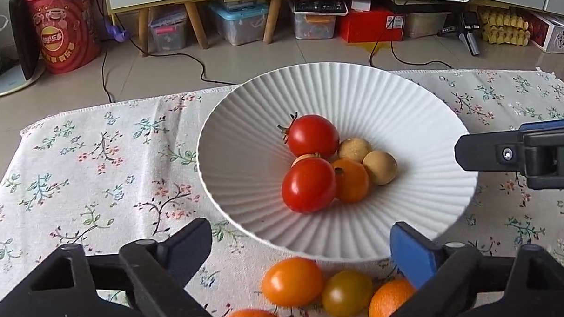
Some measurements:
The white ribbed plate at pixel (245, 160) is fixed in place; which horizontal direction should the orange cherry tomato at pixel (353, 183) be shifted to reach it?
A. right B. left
B. left

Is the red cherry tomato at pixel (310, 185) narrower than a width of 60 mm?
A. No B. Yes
B. Yes

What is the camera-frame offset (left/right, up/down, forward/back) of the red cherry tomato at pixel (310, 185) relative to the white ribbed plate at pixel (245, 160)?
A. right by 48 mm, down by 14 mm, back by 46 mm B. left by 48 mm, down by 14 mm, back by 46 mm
A. right by 48 mm, down by 14 mm, back by 46 mm

